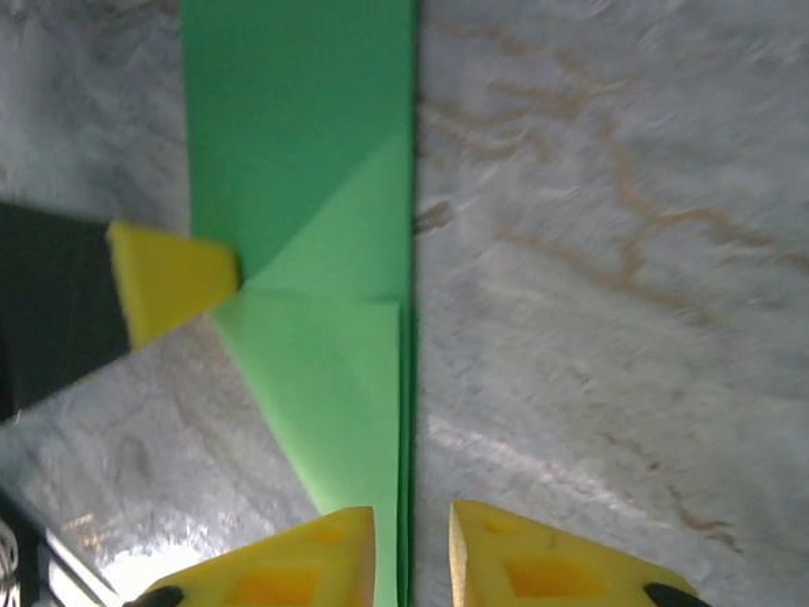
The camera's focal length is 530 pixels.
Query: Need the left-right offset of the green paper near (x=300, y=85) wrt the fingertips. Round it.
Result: 3 cm to the left.
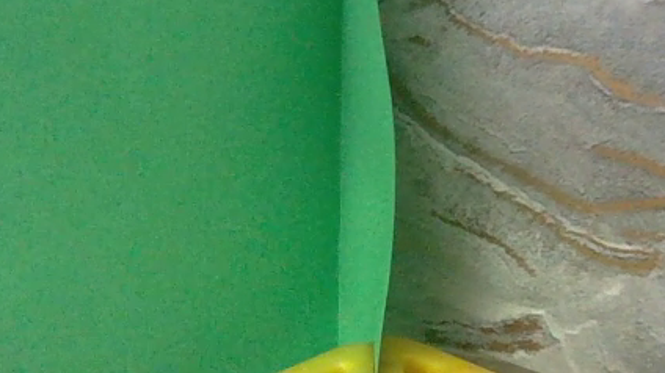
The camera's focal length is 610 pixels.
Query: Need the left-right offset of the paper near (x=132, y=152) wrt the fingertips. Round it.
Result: 3 cm to the left.
